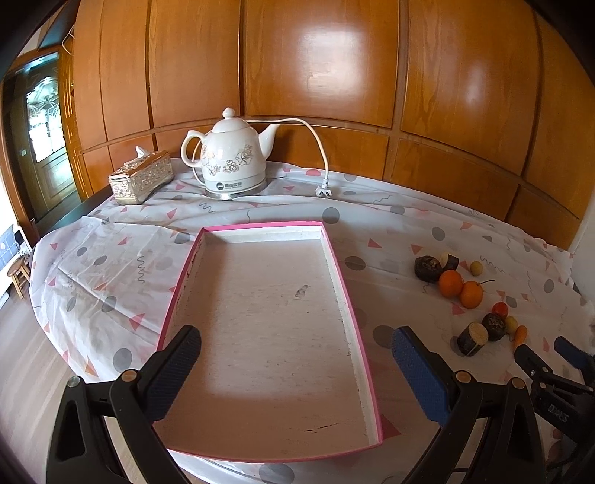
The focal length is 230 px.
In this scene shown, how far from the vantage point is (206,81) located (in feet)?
1.472

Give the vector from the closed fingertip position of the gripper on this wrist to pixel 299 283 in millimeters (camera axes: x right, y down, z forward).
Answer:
(5, -5, 146)

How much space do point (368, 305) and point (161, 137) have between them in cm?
79.2

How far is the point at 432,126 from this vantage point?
0.376 m

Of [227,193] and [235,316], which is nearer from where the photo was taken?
[235,316]

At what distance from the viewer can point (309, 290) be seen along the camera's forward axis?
26.8cm

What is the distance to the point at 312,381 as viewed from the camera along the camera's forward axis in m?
0.184

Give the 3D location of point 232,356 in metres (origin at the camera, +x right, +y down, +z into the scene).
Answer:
(-0.061, 0.094, 0.200)

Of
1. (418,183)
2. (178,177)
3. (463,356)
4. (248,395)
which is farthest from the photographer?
(178,177)

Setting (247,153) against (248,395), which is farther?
(247,153)

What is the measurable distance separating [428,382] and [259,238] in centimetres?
30.1

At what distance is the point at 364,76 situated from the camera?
1.175 ft

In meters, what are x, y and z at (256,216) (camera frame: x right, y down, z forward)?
(-0.066, -0.072, 0.382)

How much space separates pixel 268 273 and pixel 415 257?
0.765 ft

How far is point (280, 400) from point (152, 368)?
0.451ft

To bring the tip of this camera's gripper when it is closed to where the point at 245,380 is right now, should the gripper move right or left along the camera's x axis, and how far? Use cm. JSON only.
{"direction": "left", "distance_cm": 4.5}

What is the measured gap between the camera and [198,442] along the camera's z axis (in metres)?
0.131

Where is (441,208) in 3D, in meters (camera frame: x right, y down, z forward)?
(0.328, -0.113, 0.427)

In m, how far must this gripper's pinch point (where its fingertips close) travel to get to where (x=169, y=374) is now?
0.077

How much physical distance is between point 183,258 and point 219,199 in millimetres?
201

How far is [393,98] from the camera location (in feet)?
1.216

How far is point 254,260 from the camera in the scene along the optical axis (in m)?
0.307

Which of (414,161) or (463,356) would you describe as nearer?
(463,356)

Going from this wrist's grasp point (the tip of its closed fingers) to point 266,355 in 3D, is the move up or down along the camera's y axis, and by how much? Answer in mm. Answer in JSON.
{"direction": "down", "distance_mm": 57}

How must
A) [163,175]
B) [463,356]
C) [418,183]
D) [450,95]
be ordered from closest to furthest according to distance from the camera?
[463,356] < [450,95] < [418,183] < [163,175]

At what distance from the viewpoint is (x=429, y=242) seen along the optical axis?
0.366 meters

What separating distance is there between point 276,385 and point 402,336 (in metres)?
0.133
